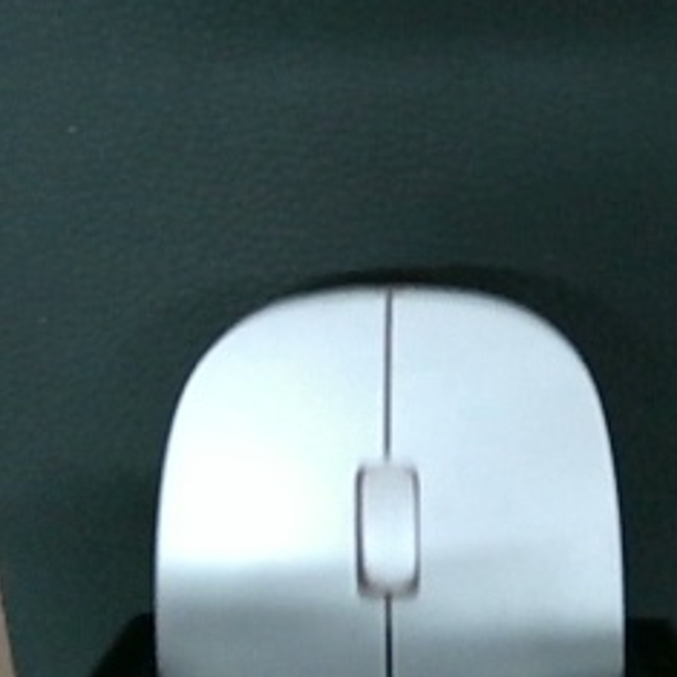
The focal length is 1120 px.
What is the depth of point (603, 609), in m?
0.139
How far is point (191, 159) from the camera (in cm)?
14.8
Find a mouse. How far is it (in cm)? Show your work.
Position in the image: (393, 609)
Endpoints: (157, 623), (623, 623)
Apparent span = 623 - 157 = 466 px
True span ≈ 5.8 cm
Distance = focal length * true span / apparent span = 1120 * 5.8 / 466 = 13.9 cm
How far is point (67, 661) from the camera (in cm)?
17.2
